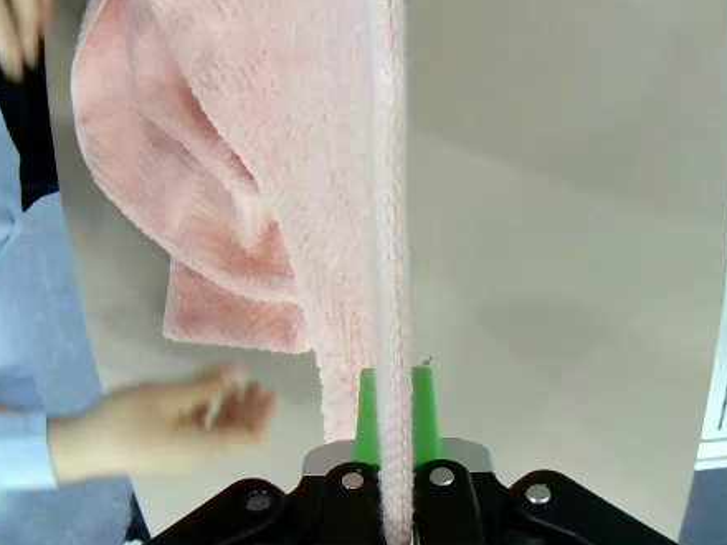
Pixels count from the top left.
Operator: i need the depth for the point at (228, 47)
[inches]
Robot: The depth is 14.5 in.
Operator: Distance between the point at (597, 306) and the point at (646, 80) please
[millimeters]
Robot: Roughly 189 mm.
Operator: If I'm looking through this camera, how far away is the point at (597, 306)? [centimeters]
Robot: Around 47.1 cm.
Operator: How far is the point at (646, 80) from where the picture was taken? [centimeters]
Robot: The camera is 40.7 cm from the point at (646, 80).
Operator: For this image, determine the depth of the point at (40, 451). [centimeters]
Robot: Maybe 40.2 cm.
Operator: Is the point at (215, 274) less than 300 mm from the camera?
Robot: No.
